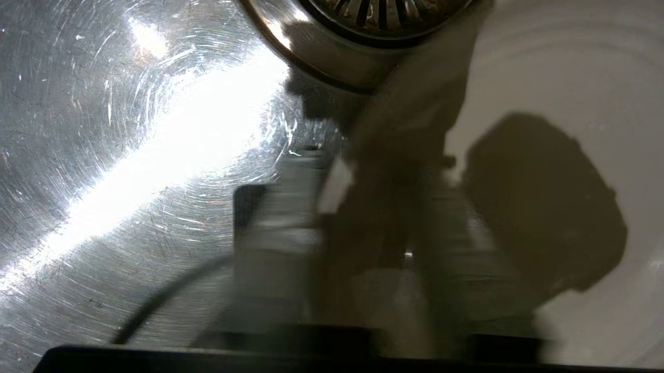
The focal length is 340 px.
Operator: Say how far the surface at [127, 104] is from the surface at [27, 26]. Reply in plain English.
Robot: The distance is about 0.033 metres.
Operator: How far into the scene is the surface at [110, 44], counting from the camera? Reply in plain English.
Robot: It's roughly 0.103 metres from the lens.
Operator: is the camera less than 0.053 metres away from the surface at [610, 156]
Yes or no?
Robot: no
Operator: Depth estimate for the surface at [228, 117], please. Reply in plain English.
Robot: It's roughly 0.116 metres from the lens.
